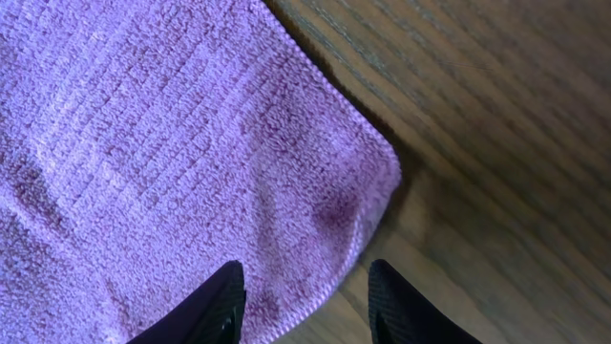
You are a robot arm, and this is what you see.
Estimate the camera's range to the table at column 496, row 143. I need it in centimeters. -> 10.3 centimeters
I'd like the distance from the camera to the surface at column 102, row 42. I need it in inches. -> 5.0 inches
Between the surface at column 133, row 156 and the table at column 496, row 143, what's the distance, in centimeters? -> 14.2 centimeters
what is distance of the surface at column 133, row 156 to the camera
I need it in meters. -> 0.134 meters
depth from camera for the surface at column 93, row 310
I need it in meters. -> 0.159 meters
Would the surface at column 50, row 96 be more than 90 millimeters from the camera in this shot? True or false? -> true
